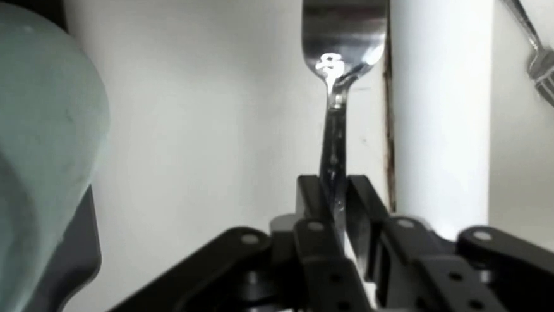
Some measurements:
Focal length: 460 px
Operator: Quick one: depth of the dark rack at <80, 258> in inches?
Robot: 8.1 inches
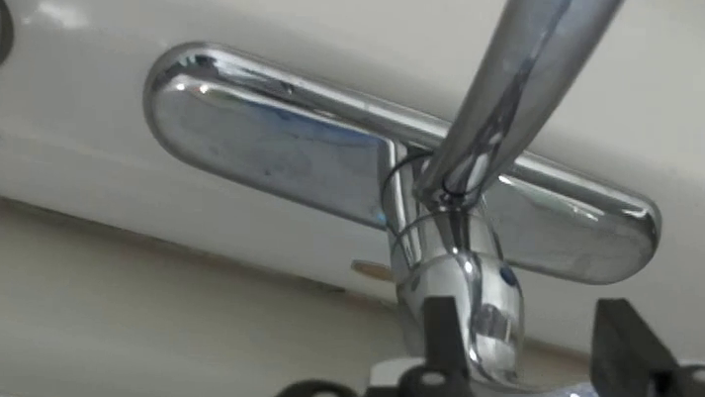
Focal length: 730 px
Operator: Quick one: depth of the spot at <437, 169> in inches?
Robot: 10.8 inches
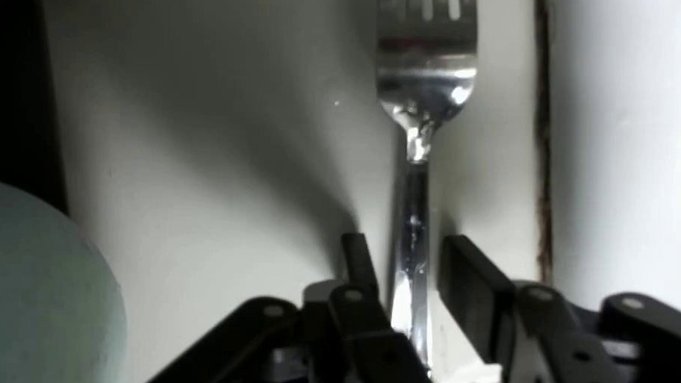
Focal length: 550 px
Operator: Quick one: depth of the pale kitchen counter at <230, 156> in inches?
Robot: 6.4 inches
